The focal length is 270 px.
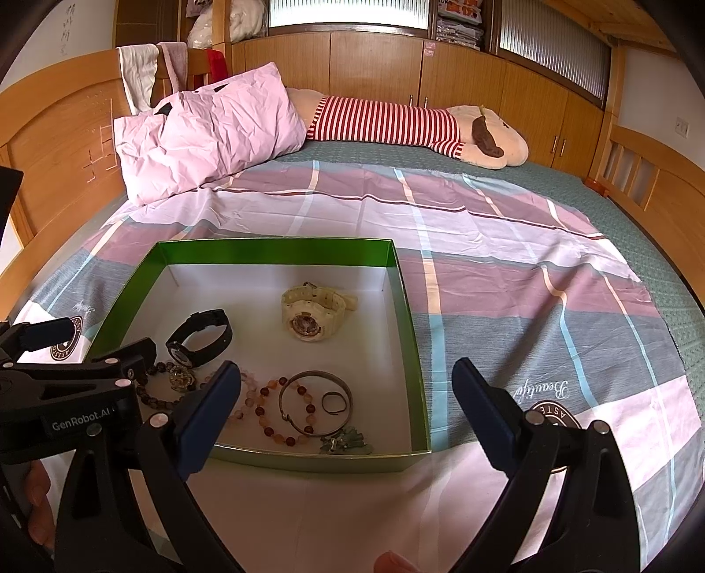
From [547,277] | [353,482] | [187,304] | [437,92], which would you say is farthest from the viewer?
[437,92]

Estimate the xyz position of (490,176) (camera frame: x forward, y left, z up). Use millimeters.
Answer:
(713, -445, 346)

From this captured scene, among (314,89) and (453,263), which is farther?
(314,89)

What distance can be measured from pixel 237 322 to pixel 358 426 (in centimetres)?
16.7

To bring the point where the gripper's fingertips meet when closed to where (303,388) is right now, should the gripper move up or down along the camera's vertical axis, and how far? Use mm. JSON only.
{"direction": "down", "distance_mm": 53}

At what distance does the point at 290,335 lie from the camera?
27.1cm

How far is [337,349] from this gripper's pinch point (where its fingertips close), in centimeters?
13.5

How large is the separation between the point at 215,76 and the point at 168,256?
1.01 metres

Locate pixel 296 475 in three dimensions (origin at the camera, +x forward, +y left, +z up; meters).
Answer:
(0.171, 0.040, -0.145)

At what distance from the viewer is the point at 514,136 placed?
0.78 meters

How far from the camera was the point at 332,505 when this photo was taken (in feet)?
0.51

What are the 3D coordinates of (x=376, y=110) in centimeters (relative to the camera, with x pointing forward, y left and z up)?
(82.1, -10.2, 63.3)

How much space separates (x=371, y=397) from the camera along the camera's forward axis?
0.23 meters

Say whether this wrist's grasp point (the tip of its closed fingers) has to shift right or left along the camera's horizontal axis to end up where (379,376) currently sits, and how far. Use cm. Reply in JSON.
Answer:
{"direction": "right", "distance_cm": 2.8}

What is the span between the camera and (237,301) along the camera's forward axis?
301 millimetres

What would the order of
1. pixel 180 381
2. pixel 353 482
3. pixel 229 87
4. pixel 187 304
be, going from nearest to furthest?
1. pixel 353 482
2. pixel 180 381
3. pixel 187 304
4. pixel 229 87

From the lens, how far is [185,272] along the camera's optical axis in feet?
0.97

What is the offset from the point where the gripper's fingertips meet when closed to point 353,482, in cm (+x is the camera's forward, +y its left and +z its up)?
(4.0, -0.3, -11.3)

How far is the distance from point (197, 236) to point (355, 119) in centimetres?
71.8

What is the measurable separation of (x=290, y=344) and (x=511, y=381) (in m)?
0.22

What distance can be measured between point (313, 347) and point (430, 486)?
0.553ft

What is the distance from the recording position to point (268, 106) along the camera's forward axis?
0.62m

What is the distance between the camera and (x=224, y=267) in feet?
0.96

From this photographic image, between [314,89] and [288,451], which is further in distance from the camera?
[314,89]

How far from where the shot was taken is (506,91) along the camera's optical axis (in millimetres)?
834

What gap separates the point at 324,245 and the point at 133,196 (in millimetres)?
548
